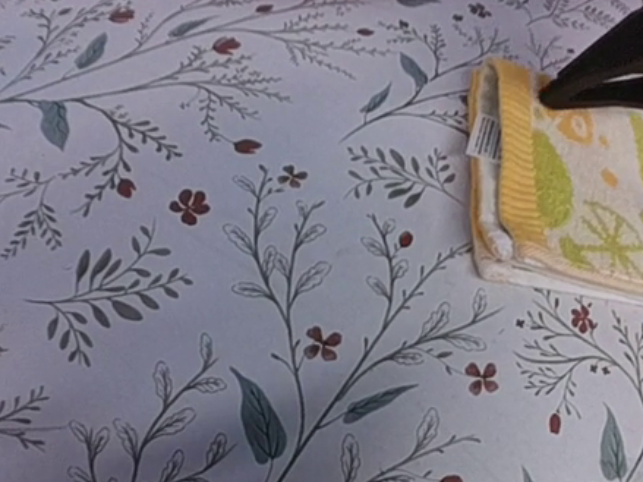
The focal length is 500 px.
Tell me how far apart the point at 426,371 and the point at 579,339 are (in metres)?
0.072

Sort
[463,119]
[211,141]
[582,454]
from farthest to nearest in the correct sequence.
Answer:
[463,119], [211,141], [582,454]

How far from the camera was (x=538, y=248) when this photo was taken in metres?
0.192

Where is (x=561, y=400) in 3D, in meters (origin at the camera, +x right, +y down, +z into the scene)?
(0.095, 0.063, 0.176)

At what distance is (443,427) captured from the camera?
168 millimetres

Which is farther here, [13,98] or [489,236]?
[13,98]

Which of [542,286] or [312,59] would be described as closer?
[542,286]

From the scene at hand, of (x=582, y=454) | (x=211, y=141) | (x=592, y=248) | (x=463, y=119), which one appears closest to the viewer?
(x=582, y=454)

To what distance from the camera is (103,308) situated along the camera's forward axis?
178 mm

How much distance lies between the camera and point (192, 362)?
0.563 ft

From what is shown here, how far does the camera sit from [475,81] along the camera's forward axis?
241mm

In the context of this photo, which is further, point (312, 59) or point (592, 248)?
point (312, 59)

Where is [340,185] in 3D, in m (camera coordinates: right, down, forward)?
(0.008, -0.024, 0.216)

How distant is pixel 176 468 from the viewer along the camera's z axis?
0.152 meters

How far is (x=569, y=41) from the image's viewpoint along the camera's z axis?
303 millimetres

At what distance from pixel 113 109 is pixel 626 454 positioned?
0.280m

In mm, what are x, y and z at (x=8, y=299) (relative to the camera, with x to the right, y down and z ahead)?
(-127, 21, 175)

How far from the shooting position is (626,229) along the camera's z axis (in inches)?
8.04

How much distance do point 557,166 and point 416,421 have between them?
5.34 inches

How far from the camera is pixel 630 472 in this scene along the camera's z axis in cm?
16.1

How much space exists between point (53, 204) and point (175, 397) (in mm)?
102

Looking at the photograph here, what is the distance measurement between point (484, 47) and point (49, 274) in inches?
10.46

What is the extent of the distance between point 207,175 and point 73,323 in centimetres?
8.3
